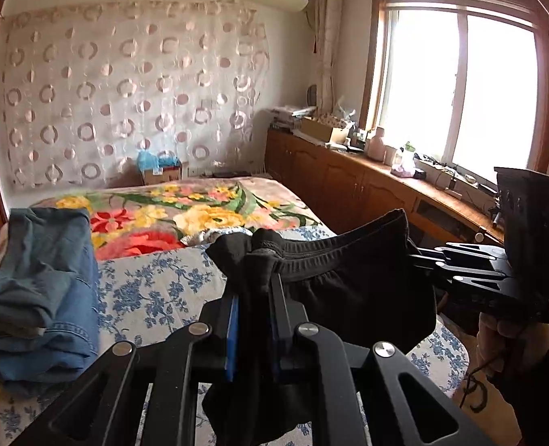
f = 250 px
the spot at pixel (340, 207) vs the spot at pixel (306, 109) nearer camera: the spot at pixel (340, 207)
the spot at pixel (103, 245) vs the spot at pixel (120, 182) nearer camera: the spot at pixel (103, 245)
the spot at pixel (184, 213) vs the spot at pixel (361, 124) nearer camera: the spot at pixel (184, 213)
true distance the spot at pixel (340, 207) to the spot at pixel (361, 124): 0.7 metres
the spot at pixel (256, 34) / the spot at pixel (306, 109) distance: 0.8 metres
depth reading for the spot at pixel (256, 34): 1.7 metres
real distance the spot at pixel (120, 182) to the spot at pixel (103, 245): 1.2 metres
